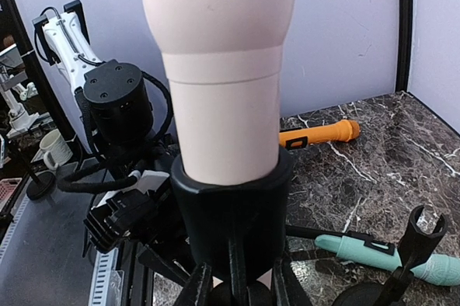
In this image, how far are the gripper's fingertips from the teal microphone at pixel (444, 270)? 34.2 centimetres
